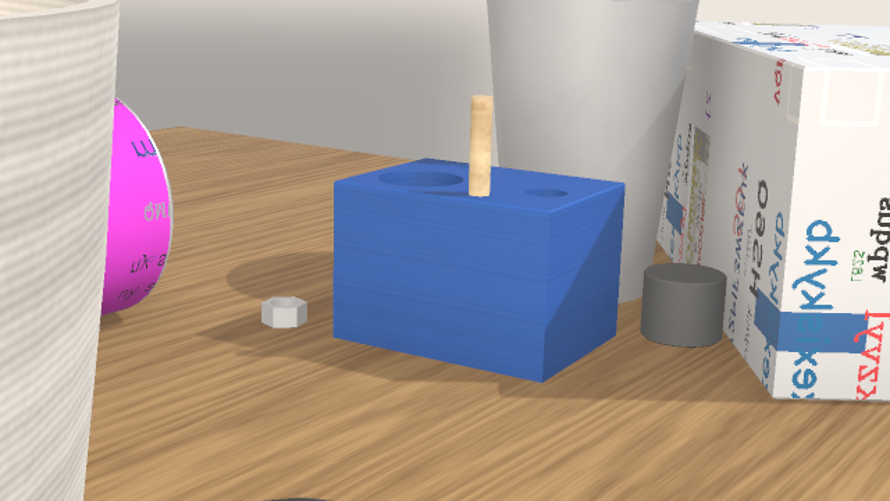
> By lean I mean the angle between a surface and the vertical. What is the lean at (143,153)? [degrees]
31°.
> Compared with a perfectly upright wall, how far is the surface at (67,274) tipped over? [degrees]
5°.
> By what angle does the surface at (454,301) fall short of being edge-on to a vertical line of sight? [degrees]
0°.
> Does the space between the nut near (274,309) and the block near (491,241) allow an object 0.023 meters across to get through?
No.
